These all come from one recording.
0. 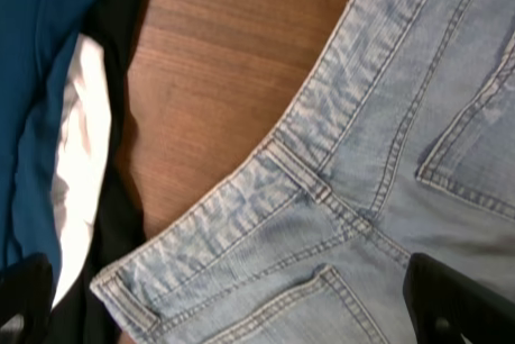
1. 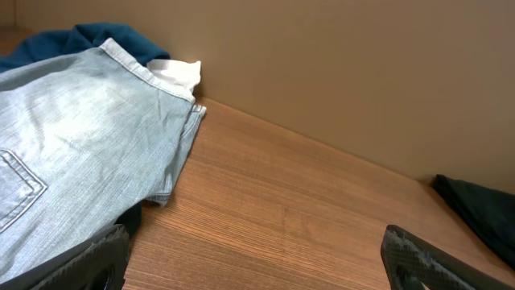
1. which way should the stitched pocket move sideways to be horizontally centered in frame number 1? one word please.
Right
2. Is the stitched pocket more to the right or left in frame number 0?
Right
